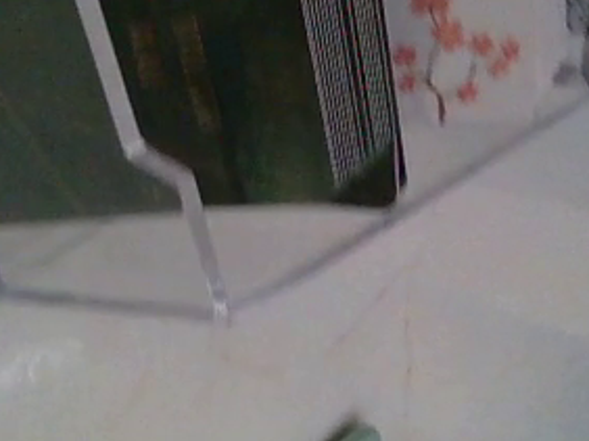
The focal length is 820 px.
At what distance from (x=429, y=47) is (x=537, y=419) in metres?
0.252

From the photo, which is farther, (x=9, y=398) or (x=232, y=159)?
(x=9, y=398)

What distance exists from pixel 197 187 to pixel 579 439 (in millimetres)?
324

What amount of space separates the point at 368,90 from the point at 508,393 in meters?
0.225

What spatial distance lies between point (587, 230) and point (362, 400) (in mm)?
145

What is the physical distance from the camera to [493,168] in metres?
0.256

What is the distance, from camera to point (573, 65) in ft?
0.425

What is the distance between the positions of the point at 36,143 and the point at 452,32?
61mm

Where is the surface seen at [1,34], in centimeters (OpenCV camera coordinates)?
(-3.6, -2.3, 10.1)

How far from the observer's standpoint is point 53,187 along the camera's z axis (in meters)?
0.114

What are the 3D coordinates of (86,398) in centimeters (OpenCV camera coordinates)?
(-4.0, 3.4, 15.7)

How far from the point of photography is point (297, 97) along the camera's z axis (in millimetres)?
103

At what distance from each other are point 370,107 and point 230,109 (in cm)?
2.0

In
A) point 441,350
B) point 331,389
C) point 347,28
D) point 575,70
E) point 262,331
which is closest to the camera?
point 347,28

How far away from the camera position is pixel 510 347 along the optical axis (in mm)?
297

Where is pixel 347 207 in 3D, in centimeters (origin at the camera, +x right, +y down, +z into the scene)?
(0.7, -0.2, 11.4)

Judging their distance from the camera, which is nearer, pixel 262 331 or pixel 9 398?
pixel 9 398

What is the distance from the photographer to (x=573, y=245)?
12.52 inches

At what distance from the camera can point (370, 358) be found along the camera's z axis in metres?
0.229

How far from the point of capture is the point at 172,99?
0.337ft

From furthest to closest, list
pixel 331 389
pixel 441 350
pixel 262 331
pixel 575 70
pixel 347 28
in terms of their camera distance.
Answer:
pixel 441 350, pixel 331 389, pixel 262 331, pixel 575 70, pixel 347 28

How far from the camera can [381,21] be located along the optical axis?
4.27 inches
